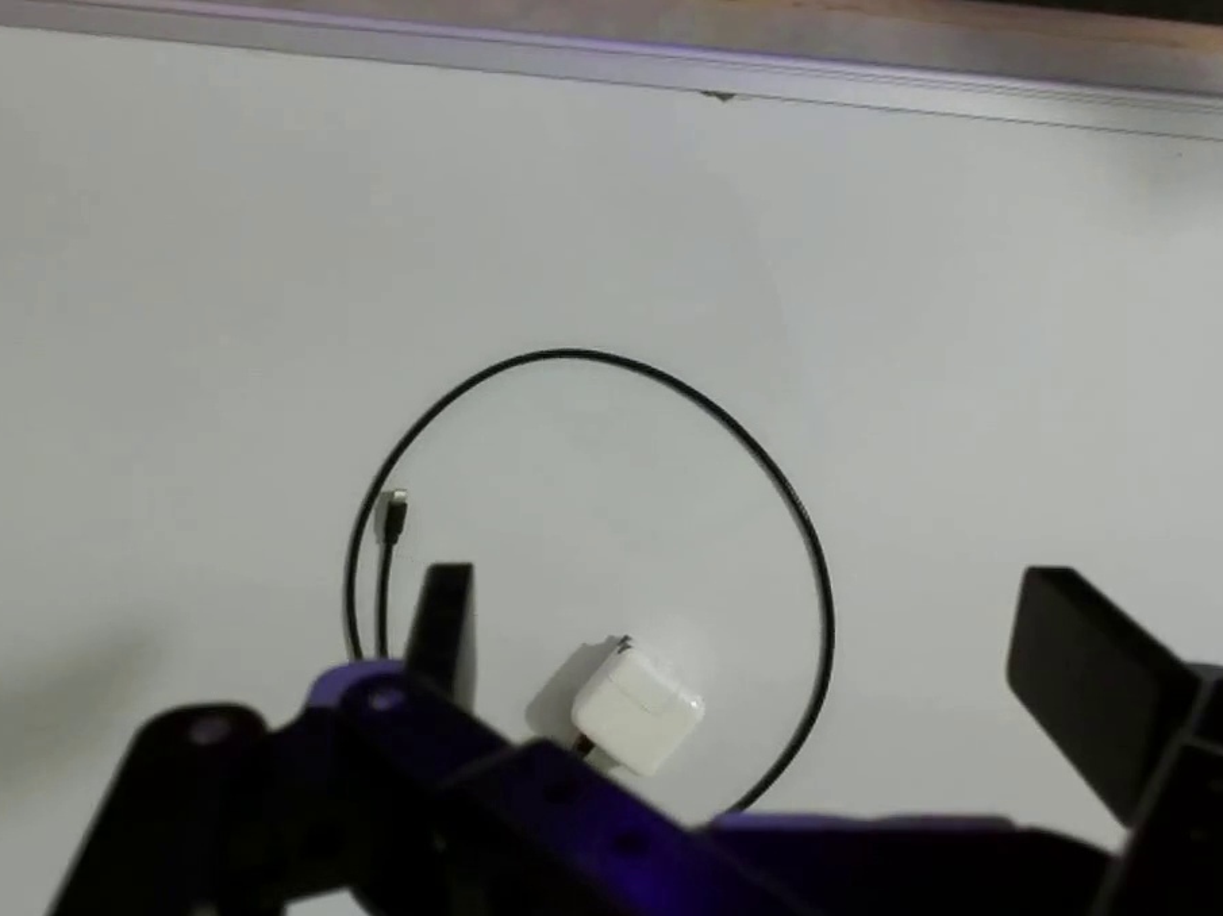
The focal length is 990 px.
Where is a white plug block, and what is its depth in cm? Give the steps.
Position in the image: (639, 709)
Opposite edges: (592, 674), (678, 749)
Size in the image = sqrt((678 - 592)^2 + (749 - 674)^2) = 114 px
Actual size: about 4.8 cm
Distance from the camera = focal length * actual size / size in the image = 990 * 4.8 / 114 = 41.7 cm
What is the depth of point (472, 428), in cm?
44.4
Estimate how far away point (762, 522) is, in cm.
43.8
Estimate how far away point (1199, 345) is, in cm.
41.5
